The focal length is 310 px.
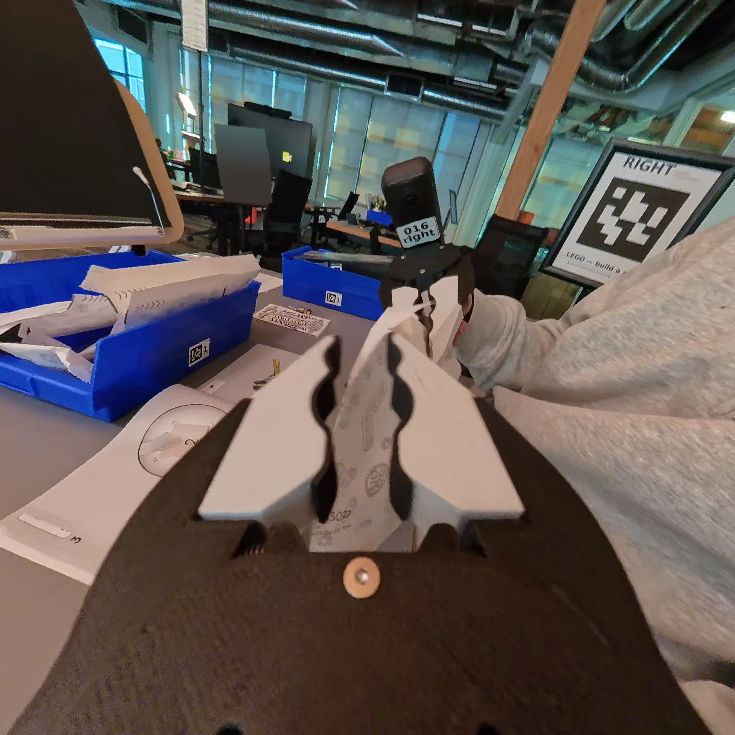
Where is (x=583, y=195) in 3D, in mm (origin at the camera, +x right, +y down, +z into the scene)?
(533, -423, 759)

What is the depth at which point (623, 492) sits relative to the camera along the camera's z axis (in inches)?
8.33

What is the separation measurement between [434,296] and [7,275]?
0.48 meters

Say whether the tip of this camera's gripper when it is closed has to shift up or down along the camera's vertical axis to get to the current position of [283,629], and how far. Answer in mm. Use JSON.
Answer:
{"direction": "down", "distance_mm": 52}

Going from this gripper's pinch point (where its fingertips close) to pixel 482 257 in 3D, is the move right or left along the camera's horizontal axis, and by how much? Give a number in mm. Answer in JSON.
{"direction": "right", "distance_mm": 934}

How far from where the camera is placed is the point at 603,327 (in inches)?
12.10

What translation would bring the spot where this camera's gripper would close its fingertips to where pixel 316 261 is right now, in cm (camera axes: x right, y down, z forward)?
(-12.9, -25.3, 62.4)

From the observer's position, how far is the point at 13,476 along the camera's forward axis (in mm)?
254

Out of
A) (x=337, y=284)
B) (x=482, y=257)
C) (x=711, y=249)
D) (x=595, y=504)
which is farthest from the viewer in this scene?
(x=482, y=257)

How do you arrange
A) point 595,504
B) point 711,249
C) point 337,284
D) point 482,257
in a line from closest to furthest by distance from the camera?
point 595,504 → point 711,249 → point 337,284 → point 482,257

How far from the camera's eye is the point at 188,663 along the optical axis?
0.136 ft

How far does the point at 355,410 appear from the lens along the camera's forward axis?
156 millimetres

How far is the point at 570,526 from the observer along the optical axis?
2.43 inches

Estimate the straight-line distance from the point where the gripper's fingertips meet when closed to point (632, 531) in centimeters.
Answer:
24.5

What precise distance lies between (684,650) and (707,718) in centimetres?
4.4

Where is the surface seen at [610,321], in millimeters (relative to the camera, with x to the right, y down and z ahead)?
(241, -46, 305)

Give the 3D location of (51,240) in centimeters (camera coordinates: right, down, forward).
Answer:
(-38.2, -15.4, 37.3)

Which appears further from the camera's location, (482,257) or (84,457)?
(482,257)

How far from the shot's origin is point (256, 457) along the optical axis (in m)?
0.07

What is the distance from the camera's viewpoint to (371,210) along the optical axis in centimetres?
262.0

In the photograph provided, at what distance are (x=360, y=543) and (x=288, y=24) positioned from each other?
20.788ft

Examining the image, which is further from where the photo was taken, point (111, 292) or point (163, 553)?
point (111, 292)

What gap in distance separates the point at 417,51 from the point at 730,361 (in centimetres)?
582.2

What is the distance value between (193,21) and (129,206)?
2.85m

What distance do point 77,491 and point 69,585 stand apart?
7.7cm

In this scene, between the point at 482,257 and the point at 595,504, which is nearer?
the point at 595,504

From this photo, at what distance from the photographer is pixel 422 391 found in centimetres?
9.8
